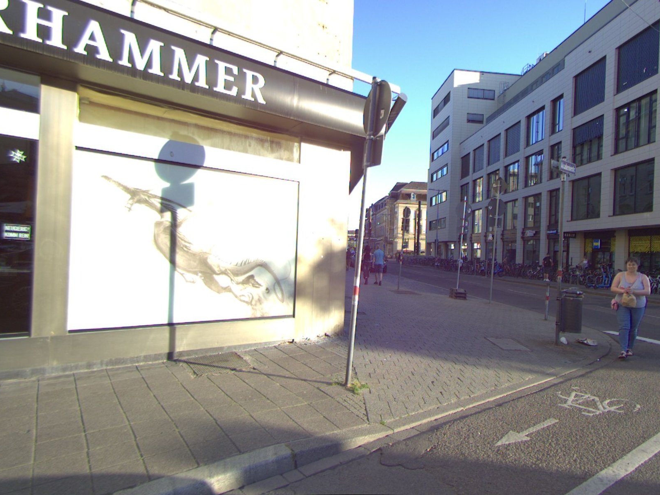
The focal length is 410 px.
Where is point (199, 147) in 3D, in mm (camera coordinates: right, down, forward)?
(-1654, -1221, 5294)

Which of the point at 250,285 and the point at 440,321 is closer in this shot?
the point at 250,285

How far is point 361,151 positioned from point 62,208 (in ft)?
10.8

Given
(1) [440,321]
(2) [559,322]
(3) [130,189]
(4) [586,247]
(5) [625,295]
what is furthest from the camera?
(4) [586,247]

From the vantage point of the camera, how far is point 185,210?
5228mm

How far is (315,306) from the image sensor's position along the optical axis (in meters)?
6.30

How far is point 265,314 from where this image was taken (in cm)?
588

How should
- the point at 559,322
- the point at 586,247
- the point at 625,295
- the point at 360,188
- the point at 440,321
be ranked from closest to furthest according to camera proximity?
the point at 360,188 < the point at 625,295 < the point at 559,322 < the point at 440,321 < the point at 586,247

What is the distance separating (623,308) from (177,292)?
6.74 meters

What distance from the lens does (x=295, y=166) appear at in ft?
19.6

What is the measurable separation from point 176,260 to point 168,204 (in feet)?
2.18

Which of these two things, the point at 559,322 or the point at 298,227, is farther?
the point at 559,322

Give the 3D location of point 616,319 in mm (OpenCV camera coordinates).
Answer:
(4622, 1124, 6264)

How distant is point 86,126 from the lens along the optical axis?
16.6 feet

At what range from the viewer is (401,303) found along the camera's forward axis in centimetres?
1091

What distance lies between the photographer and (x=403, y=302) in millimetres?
11255

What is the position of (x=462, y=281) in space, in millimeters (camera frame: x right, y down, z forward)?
(7727, 1874, 23186)

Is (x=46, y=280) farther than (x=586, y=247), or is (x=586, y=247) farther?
(x=586, y=247)

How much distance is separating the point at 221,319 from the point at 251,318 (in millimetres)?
431

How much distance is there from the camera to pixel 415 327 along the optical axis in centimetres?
767

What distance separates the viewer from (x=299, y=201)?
6156mm

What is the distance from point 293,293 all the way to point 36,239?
122 inches

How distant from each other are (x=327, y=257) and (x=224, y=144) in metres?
2.28
